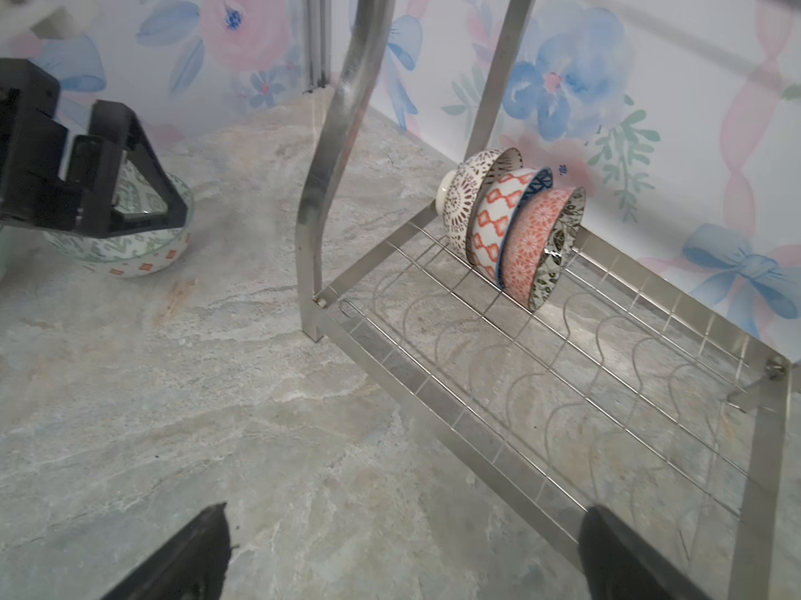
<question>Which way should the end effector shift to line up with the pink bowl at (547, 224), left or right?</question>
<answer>right</answer>
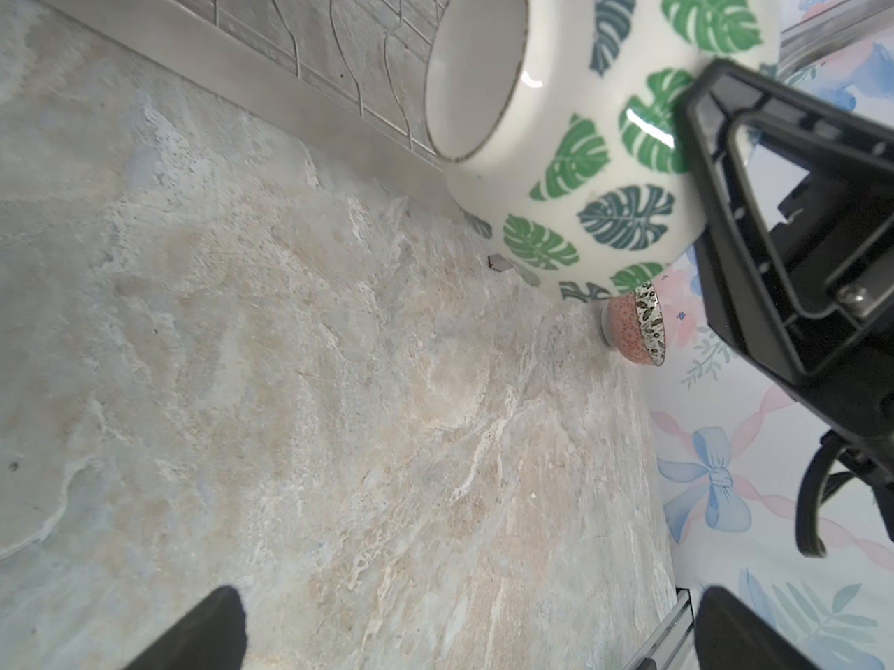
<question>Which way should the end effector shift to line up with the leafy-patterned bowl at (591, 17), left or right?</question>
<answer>right</answer>
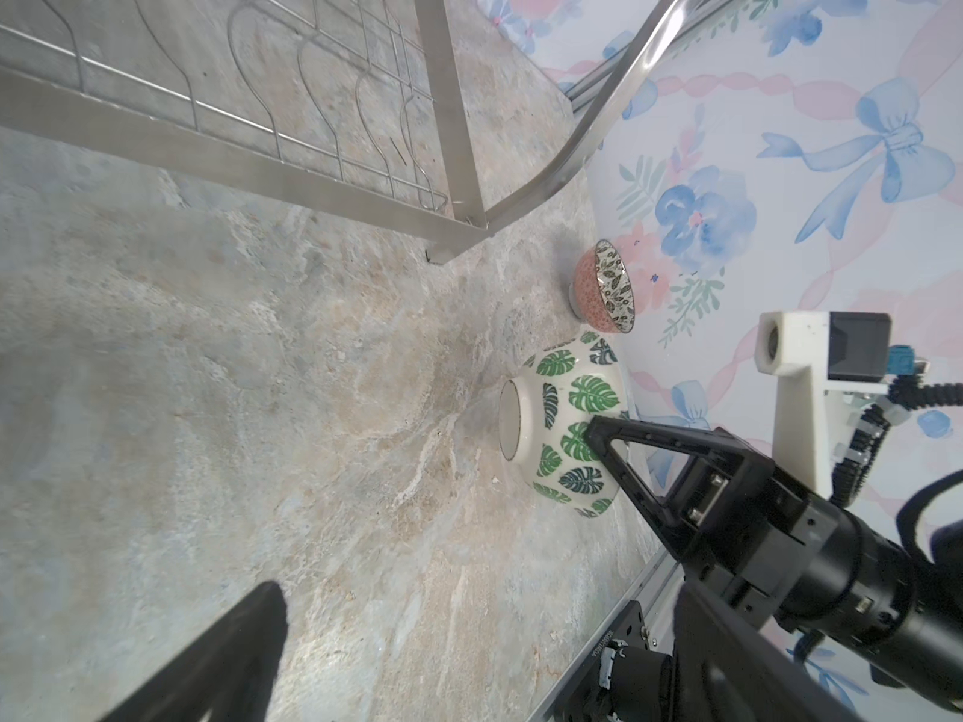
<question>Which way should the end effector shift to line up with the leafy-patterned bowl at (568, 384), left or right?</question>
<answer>right</answer>
